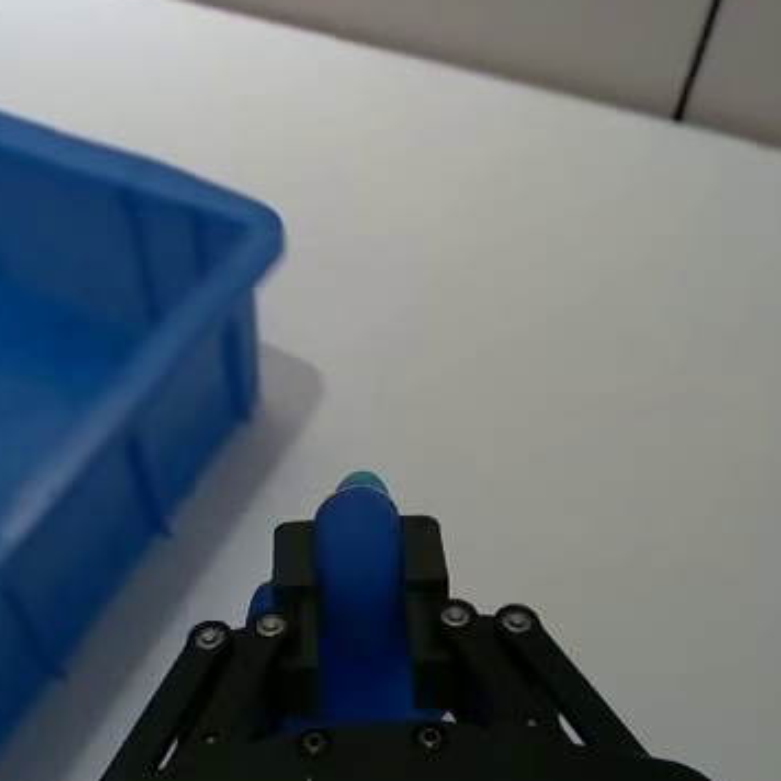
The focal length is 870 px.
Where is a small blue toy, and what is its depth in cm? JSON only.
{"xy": [360, 610], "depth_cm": 15.8}
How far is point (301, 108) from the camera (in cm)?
41.1
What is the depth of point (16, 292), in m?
0.317
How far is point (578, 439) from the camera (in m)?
0.281
